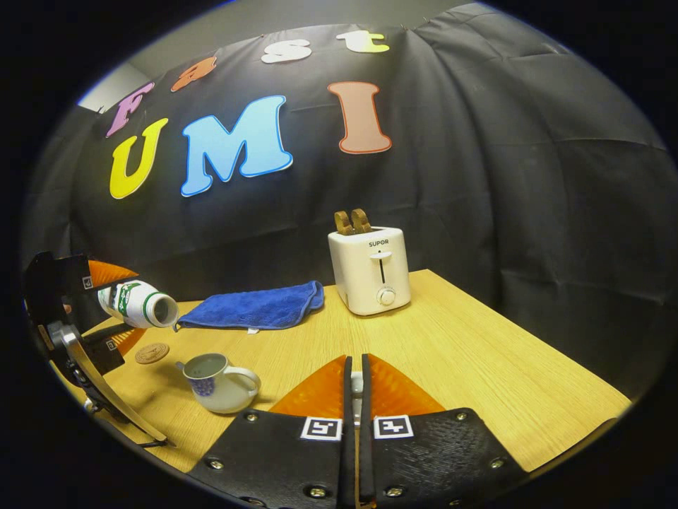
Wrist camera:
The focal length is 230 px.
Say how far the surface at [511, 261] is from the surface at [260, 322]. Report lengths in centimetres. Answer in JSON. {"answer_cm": 60.4}
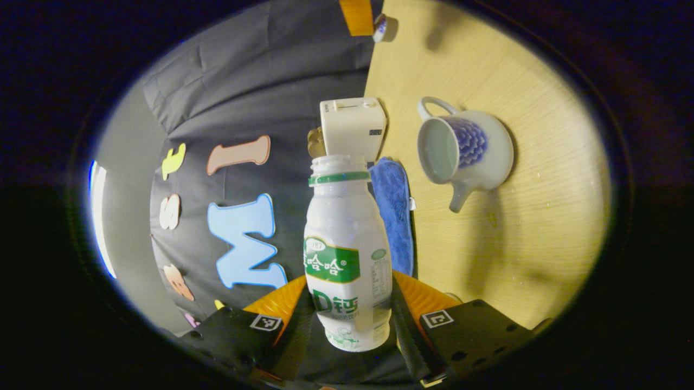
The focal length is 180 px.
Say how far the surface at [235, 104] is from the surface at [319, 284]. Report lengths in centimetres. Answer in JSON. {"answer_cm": 102.7}
